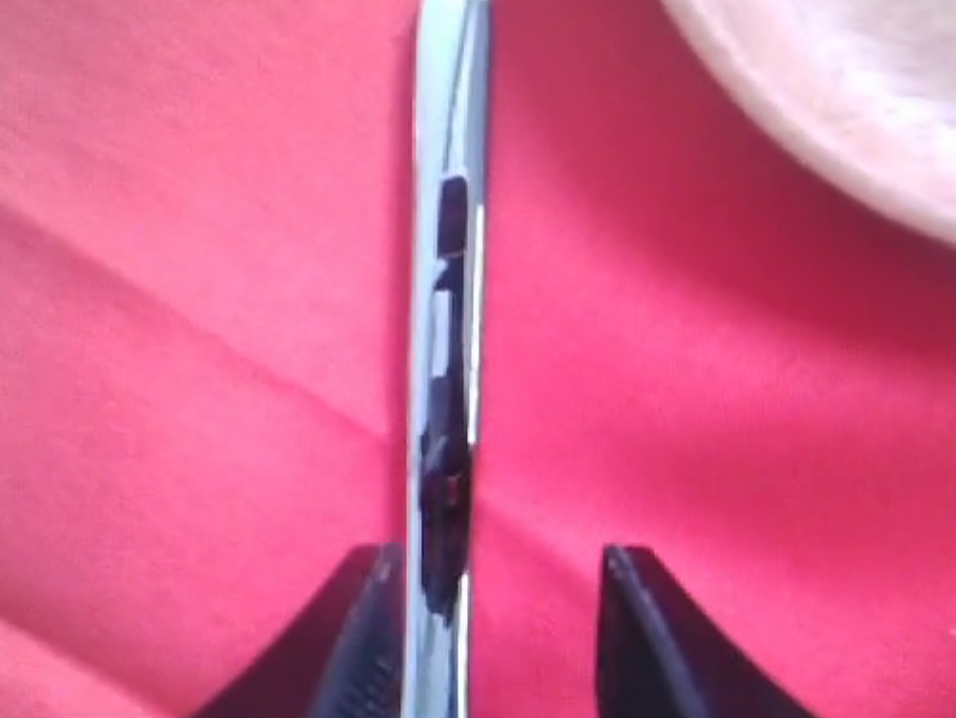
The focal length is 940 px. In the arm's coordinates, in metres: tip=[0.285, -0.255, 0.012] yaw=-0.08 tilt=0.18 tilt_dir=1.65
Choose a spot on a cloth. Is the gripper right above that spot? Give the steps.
Cloth: at (846, 415)
Spot straight below the gripper: (511, 551)
Offset right in the picture ≈ 0.047 m
Offset up in the picture ≈ 0.021 m
Picture right, in the arm's axes = (cos(yaw), sin(yaw)) = (cos(-0.08), sin(-0.08)) = (0.997, -0.080)
Picture up, in the arm's axes = (-sin(yaw), cos(yaw)) = (0.080, 0.997)
Move = offset right × picture right + offset up × picture up = 0.047 × (0.997, -0.080) + 0.021 × (0.080, 0.997) = (0.049, 0.017) m
Target = tip + move = (0.285, -0.255) + (0.049, 0.017) = (0.334, -0.238) m
Distance to move = √(0.049² + 0.017²) = 0.052 m
Lined up (within 0.02 m)? 0.052 ≥ 0.02, so no
